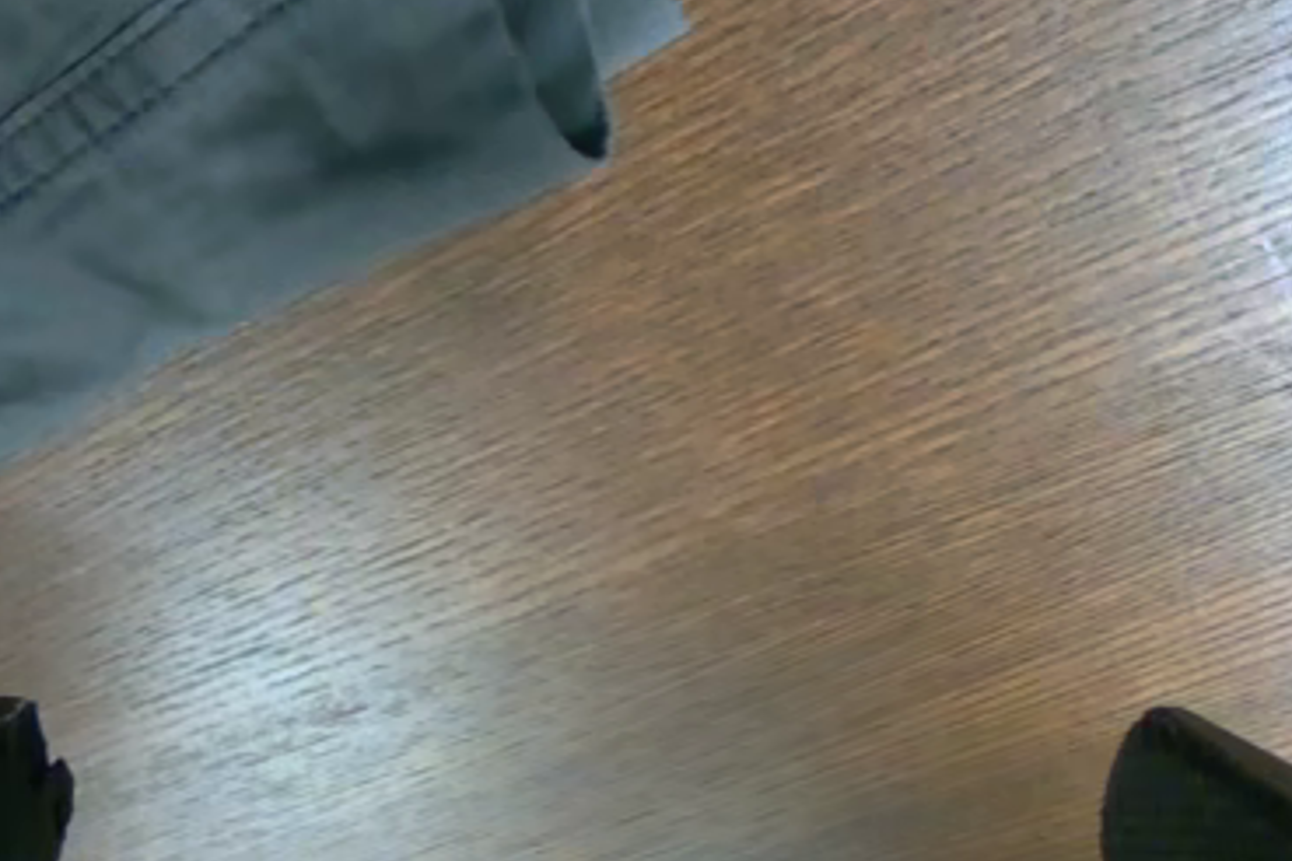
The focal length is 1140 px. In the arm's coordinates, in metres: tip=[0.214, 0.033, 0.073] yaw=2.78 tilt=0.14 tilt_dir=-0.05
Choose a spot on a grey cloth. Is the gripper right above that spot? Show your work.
Grey cloth: pixel (26, 29)
Spot straight below the gripper: (660, 316)
Offset right in the picture ≈ -0.082 m
Offset up in the picture ≈ 0.044 m
Picture right, in the arm's axes = (cos(yaw), sin(yaw)) = (cos(2.78), sin(2.78)) = (-0.935, 0.354)
Picture up, in the arm's axes = (-sin(yaw), cos(yaw)) = (-0.354, -0.935)
Move = offset right · picture right + offset up · picture up = -0.082 · (-0.935, 0.354) + 0.044 · (-0.354, -0.935) = (0.061, -0.070) m
Goal = tip + move = (0.214, 0.033) + (0.061, -0.070) = (0.275, -0.037) m
Distance to move = √(0.061² + (-0.070)²) = 0.093 m
Lined up (within 0.02 m)? 0.093 ≥ 0.02, so no
